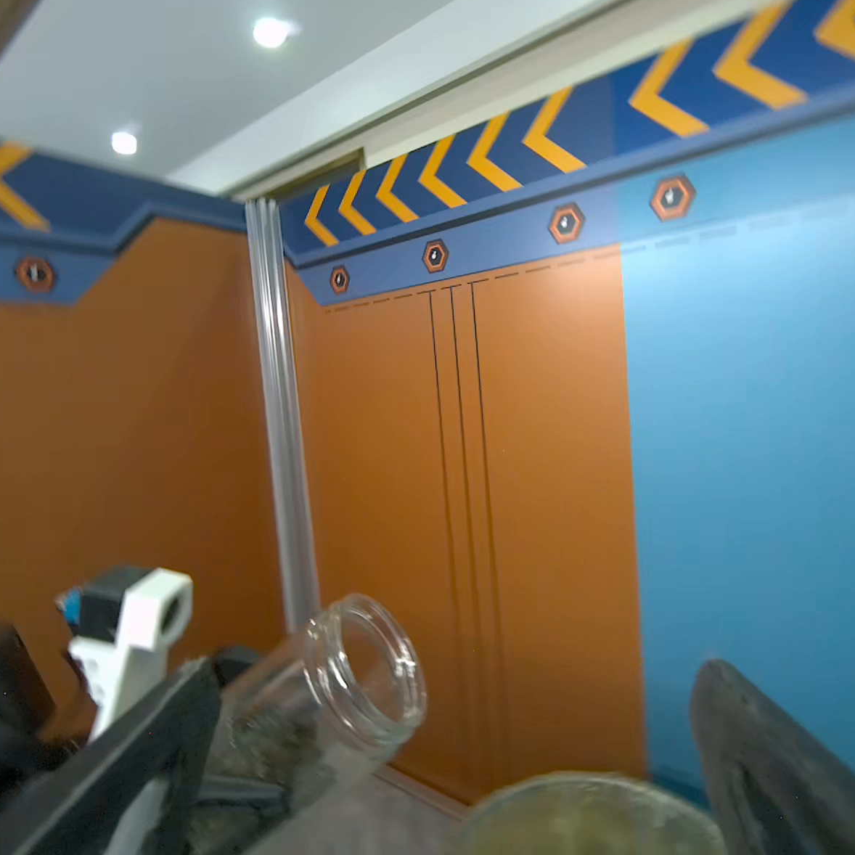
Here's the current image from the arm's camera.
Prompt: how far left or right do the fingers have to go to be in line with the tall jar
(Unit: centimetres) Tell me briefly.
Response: 8.1 centimeters to the left, approximately.

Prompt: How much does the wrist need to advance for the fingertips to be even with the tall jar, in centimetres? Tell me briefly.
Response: Around 9.5 centimeters forward.

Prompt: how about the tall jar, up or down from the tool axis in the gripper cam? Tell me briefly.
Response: In the picture, down.

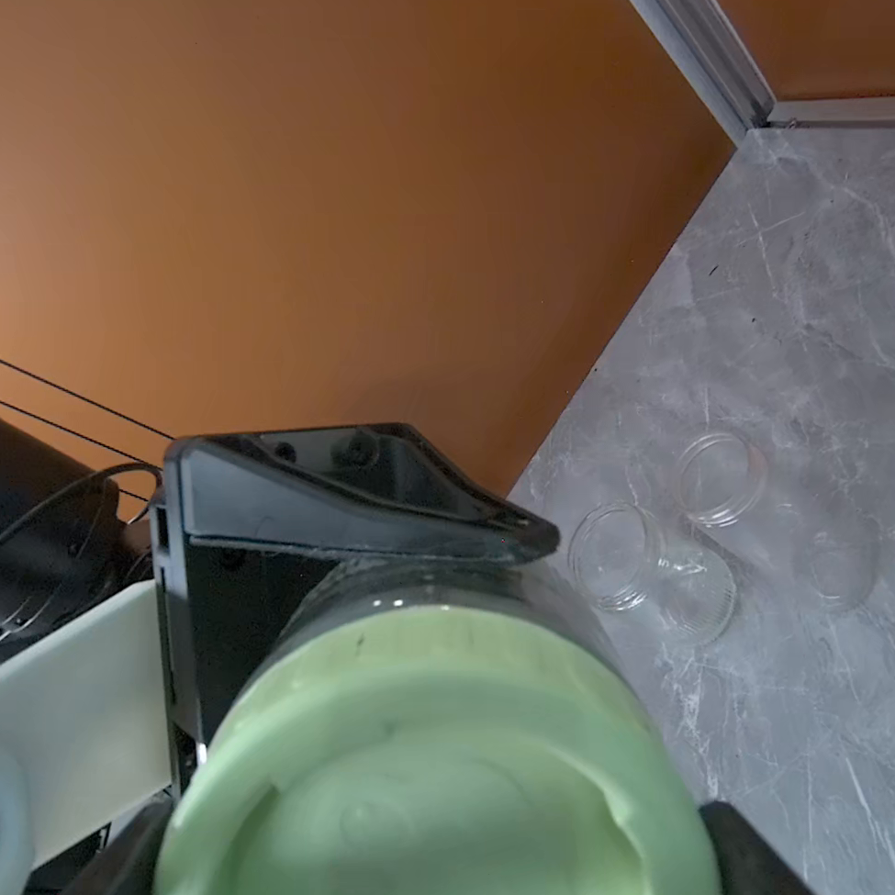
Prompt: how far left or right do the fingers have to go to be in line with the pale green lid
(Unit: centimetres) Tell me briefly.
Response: 0.1 centimeters to the left, approximately.

